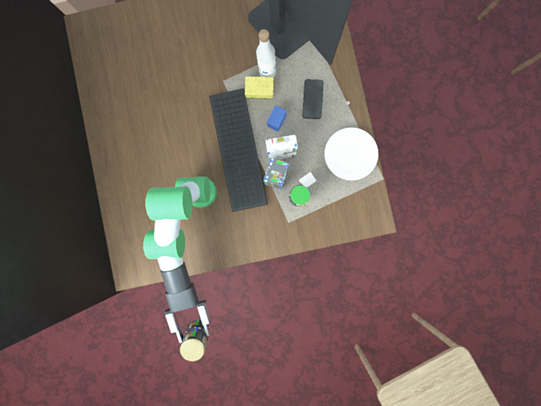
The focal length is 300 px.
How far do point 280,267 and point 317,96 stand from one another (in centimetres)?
104.6

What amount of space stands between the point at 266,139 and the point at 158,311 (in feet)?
4.30

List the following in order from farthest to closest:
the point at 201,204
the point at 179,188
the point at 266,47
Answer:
the point at 201,204 > the point at 266,47 > the point at 179,188

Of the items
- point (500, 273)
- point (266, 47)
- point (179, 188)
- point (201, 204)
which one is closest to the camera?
point (179, 188)

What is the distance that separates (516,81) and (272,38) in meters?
1.60

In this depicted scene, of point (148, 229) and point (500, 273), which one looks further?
point (500, 273)

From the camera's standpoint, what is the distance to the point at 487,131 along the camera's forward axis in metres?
1.77

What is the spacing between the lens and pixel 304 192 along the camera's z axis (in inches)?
37.35

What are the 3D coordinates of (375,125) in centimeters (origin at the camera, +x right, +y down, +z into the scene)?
(62.9, -46.3, 179.5)

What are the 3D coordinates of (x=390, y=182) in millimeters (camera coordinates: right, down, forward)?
(712, -122, 1780)

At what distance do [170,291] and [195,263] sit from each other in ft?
0.72

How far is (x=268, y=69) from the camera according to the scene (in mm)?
1026

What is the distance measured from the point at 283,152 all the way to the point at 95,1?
1503mm

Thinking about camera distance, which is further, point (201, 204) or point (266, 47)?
point (201, 204)

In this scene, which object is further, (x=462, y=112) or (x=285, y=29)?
(x=462, y=112)

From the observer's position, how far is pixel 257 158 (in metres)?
1.08

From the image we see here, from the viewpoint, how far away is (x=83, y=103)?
3.705 ft

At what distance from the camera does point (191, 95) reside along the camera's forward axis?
3.655ft

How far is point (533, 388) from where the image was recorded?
1.71 meters

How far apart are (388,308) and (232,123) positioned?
139.6cm

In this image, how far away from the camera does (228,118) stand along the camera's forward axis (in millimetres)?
1087

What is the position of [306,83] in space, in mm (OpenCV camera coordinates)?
(129, -433, 1090)

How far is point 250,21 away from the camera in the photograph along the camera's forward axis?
1.10 meters
